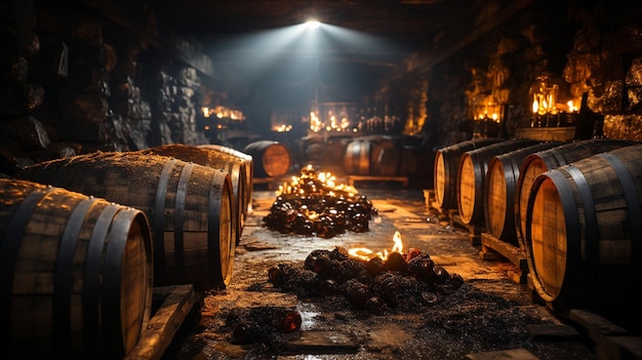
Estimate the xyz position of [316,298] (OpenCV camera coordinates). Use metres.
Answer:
(-0.04, 0.94, 3.49)

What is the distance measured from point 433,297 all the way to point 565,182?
1276 millimetres

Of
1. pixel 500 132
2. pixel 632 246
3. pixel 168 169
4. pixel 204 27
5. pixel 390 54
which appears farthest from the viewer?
pixel 390 54

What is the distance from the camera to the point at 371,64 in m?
16.1

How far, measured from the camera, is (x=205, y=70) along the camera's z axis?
44.9 ft

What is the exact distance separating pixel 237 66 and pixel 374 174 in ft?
29.7

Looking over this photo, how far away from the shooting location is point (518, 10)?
6.57m

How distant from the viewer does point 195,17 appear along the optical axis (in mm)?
9578

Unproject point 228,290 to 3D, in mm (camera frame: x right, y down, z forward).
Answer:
(-760, 907, 3627)

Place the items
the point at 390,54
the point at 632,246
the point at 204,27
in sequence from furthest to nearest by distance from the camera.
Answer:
the point at 390,54 → the point at 204,27 → the point at 632,246

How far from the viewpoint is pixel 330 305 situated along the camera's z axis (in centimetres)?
336

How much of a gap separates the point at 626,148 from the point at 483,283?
1.62 metres

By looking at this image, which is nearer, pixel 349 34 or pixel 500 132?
pixel 500 132

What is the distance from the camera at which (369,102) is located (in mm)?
20109

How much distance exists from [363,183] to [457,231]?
5300 mm

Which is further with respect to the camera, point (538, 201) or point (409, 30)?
point (409, 30)

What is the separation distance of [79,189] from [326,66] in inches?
708

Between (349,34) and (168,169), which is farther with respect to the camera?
(349,34)

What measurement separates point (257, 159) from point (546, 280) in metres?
7.97

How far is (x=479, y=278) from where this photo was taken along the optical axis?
4.07m

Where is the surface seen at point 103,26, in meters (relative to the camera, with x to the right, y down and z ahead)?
(-3.47, -2.45, 7.05)

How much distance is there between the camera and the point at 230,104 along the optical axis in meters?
17.3

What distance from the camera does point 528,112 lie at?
6.77 m
